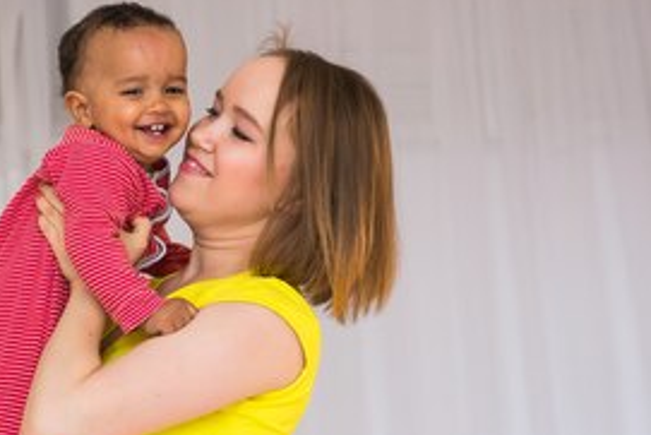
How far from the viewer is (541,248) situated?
449 cm

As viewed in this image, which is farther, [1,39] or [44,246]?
[1,39]

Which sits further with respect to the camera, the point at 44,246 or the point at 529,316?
the point at 529,316

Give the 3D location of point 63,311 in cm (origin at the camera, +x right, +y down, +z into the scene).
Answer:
(-23, 8, 172)

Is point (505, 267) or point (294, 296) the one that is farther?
point (505, 267)

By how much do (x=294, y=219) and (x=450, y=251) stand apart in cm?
272

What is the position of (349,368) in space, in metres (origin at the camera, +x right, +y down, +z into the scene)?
(0.05, 0.32, 4.32)

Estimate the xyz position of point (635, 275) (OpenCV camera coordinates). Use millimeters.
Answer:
(694, 129, 4535)

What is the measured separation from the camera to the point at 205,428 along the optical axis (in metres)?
1.64

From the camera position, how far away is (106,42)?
2.07 meters

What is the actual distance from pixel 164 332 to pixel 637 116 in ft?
10.2

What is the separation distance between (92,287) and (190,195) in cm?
13

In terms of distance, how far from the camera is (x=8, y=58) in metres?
4.28

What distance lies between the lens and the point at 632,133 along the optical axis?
4.60 m

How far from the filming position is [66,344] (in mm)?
1602

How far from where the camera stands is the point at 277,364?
1.63m

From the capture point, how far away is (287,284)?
1703mm

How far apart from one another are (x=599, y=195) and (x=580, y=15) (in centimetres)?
43

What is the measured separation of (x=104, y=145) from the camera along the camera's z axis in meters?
1.82

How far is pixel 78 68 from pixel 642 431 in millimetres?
2630

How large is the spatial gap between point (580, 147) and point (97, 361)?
307 cm
